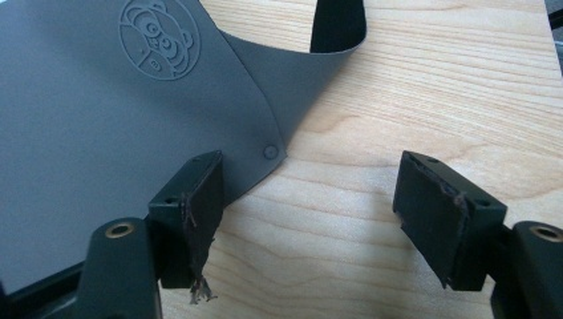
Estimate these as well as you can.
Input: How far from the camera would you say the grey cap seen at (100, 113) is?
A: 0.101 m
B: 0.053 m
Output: A
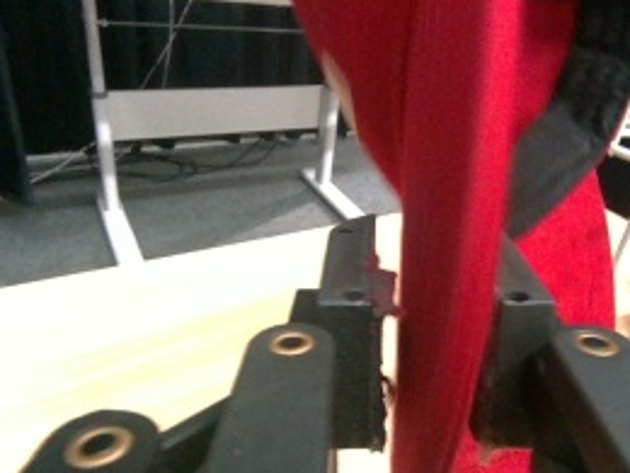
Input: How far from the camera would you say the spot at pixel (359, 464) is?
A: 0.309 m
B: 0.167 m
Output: A
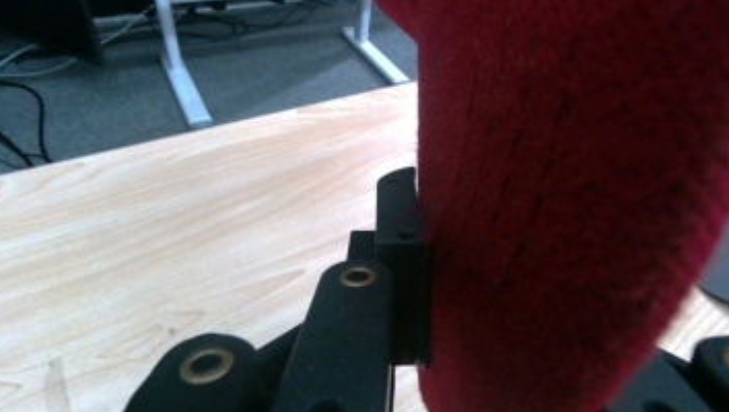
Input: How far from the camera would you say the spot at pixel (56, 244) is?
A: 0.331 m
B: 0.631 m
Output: A
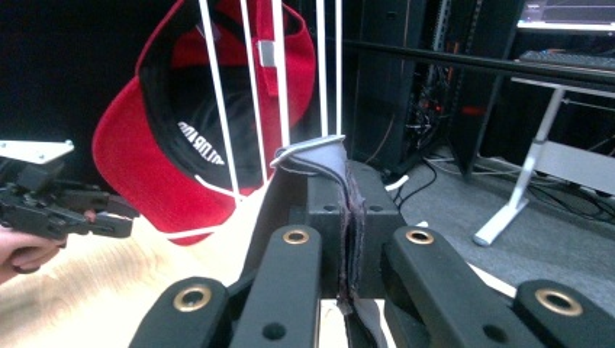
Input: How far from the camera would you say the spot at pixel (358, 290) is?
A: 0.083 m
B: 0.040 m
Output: A
